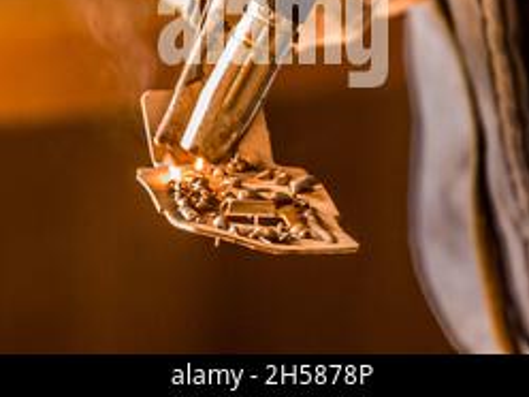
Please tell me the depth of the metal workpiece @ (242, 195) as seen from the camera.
Looking through the camera, the metal workpiece @ (242, 195) is about 92.1cm away.
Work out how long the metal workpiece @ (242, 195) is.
In the real world, the longest dimension of the metal workpiece @ (242, 195) is about 9.1cm.
